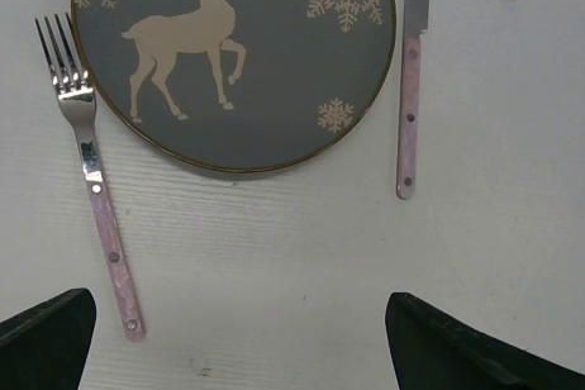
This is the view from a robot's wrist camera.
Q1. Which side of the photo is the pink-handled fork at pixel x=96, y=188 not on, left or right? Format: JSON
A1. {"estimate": "right"}

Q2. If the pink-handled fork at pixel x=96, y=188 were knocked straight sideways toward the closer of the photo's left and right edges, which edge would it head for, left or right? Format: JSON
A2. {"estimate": "left"}

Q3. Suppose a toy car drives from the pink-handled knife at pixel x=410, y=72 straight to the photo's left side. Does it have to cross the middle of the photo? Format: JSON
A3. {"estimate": "yes"}

